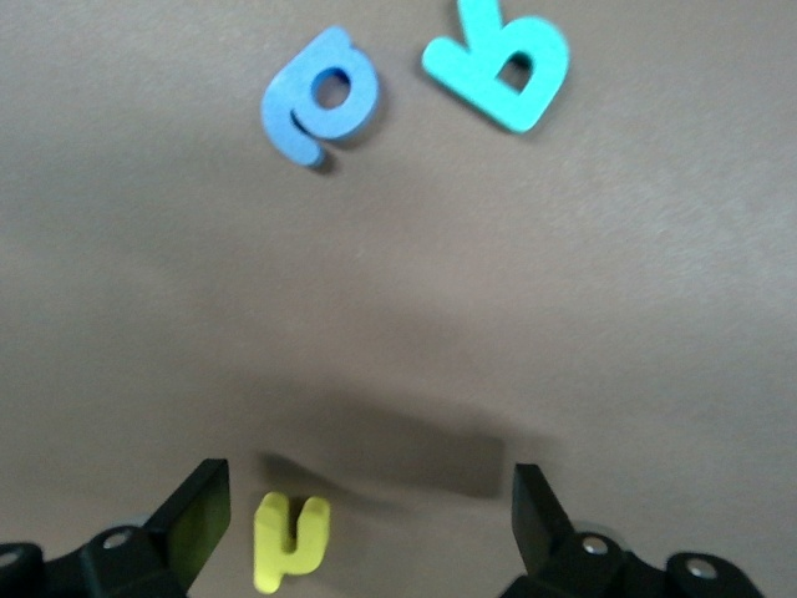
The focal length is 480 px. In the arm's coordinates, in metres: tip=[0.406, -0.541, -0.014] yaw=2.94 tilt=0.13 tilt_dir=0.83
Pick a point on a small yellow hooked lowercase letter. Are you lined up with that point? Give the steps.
Small yellow hooked lowercase letter: at (280, 553)
Where the gripper would land: (372, 486)
Offset right in the image ≈ -0.029 m
Offset up in the image ≈ -0.018 m
Image right, in the arm's axes = (cos(yaw), sin(yaw)) = (cos(2.94), sin(2.94)) = (-0.980, 0.200)
Image up, in the arm's axes = (-sin(yaw), cos(yaw)) = (-0.200, -0.980)
Move = offset right * image right + offset up * image up = -0.029 * (-0.980, 0.200) + (-0.018) * (-0.200, -0.980) = (0.032, 0.012) m
Goal = tip + move = (0.406, -0.541) + (0.032, 0.012) = (0.438, -0.529) m
Length of the move = sqrt(0.032^2 + 0.012^2) = 0.034 m
Lined up (within 0.02 m)? 0.034 >= 0.02, so no
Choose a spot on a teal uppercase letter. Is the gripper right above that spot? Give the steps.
Teal uppercase letter: at (468, 69)
Where the gripper would land: (372, 486)
Offset right in the image ≈ 0.031 m
Offset up in the image ≈ 0.128 m
Image right, in the arm's axes = (cos(yaw), sin(yaw)) = (cos(2.94), sin(2.94)) = (-0.980, 0.200)
Image up, in the arm's axes = (-sin(yaw), cos(yaw)) = (-0.200, -0.980)
Move = offset right * image right + offset up * image up = 0.031 * (-0.980, 0.200) + 0.128 * (-0.200, -0.980) = (-0.056, -0.119) m
Goal = tip + move = (0.406, -0.541) + (-0.056, -0.119) = (0.350, -0.660) m
Length of the move = sqrt((-0.056)^2 + (-0.119)^2) = 0.132 m
Lined up (within 0.02 m)? 0.132 >= 0.02, so no
